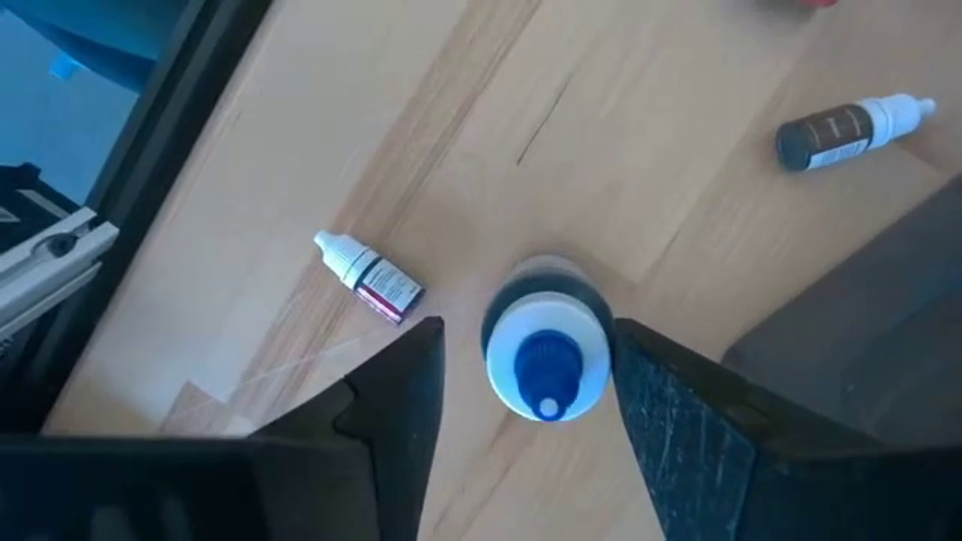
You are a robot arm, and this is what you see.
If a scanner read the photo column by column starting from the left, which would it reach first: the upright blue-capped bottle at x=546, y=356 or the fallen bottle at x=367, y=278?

The fallen bottle.

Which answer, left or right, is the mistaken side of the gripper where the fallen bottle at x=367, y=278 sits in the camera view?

Right.

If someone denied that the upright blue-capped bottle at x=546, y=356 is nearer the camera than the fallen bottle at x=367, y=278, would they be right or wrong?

Wrong.

